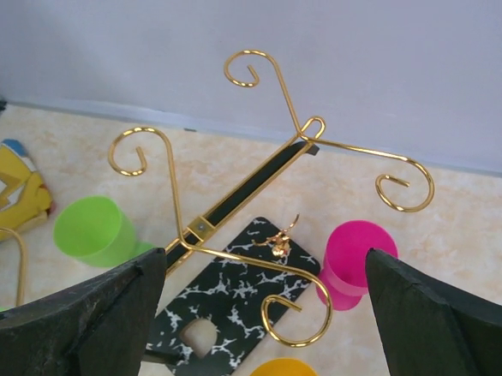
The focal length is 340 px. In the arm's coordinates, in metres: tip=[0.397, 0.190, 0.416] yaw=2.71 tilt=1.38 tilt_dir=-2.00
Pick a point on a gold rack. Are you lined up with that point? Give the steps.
Gold rack: pixel (200, 230)
Where the gripper would land, going straight down: (276, 352)
Gap right in the picture ≈ -0.058 m
Gap up in the picture ≈ 0.065 m
Picture right, in the arm's axes = (cos(yaw), sin(yaw)) = (cos(2.71), sin(2.71)) = (-0.908, 0.418)
Picture up, in the arm's axes = (-sin(yaw), cos(yaw)) = (-0.418, -0.908)
Move = gap right · picture right + gap up · picture up = -0.058 · (-0.908, 0.418) + 0.065 · (-0.418, -0.908) = (0.025, -0.083) m
New position = tip + move = (0.397, 0.190) + (0.025, -0.083) = (0.422, 0.107) m
Length of the move = √(0.025² + (-0.083)²) = 0.087 m
Lined up (within 0.02 m)? 0.087 ≥ 0.02, so no
